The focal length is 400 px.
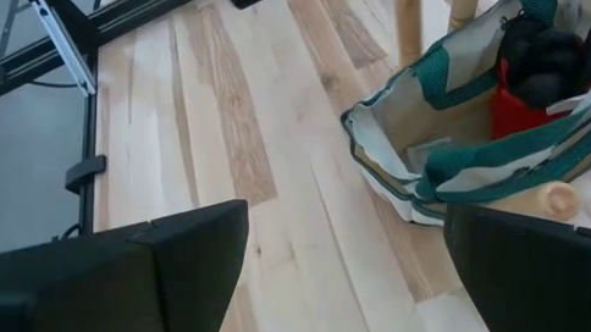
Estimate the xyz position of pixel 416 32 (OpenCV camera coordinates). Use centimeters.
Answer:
(8.3, -9.1, 26.3)

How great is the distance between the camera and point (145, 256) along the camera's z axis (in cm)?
6.3

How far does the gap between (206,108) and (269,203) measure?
0.17 m

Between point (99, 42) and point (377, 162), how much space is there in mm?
597

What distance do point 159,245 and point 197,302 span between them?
0.068ft

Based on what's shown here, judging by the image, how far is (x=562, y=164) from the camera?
0.21m

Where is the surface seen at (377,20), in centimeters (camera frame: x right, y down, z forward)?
(10.3, -18.3, 48.5)

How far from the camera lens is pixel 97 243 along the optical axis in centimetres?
6.5

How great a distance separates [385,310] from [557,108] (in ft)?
0.67

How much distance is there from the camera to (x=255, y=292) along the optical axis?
37.8 cm

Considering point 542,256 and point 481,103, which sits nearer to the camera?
point 542,256

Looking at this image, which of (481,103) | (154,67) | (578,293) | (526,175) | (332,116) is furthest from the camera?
(154,67)

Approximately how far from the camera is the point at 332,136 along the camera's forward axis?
0.43 metres

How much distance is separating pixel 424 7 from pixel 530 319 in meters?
0.46

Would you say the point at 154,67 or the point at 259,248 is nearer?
the point at 259,248

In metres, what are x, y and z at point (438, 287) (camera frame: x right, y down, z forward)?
(0.119, 0.100, 0.325)

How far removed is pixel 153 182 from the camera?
1.589ft

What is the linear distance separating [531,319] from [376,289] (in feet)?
0.90

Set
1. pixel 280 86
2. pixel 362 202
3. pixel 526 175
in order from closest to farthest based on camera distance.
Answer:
pixel 526 175 → pixel 362 202 → pixel 280 86

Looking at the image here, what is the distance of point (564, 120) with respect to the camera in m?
0.20

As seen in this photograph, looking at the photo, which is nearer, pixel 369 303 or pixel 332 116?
pixel 369 303

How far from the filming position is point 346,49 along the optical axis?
48.0 cm

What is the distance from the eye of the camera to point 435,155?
22.2 centimetres
